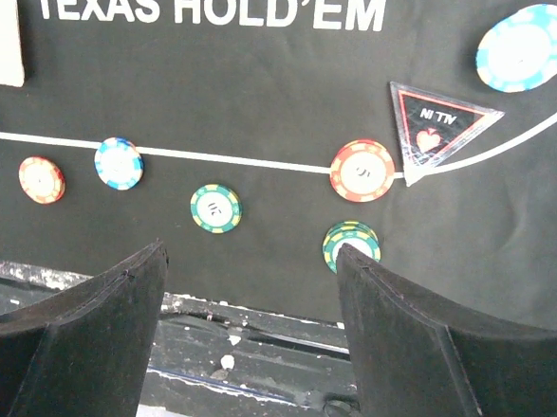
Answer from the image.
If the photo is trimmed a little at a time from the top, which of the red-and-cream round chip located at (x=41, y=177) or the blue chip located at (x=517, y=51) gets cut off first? The blue chip.
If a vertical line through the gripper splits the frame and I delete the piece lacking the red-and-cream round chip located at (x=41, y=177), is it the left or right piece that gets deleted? Right.
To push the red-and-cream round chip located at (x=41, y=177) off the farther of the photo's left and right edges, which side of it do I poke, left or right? Left.
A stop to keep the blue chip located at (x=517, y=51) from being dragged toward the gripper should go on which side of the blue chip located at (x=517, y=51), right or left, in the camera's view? Left.
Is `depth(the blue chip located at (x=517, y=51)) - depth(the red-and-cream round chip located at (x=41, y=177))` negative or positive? Negative.
